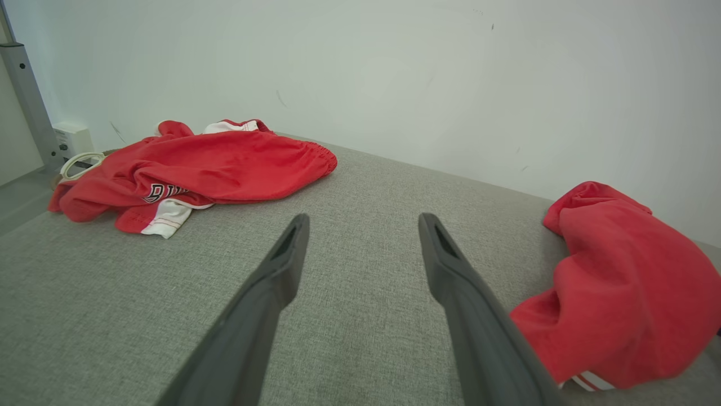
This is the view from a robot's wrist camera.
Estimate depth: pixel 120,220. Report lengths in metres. Approximately 0.218 m.
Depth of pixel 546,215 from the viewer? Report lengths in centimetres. Approximately 36.5 cm.
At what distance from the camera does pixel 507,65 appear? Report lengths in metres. Approximately 0.509 m.
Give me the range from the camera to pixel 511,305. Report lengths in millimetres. Approximately 217 mm.
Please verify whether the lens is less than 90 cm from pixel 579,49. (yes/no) Yes.
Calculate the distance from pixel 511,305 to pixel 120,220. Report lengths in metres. Approximately 0.323 m.
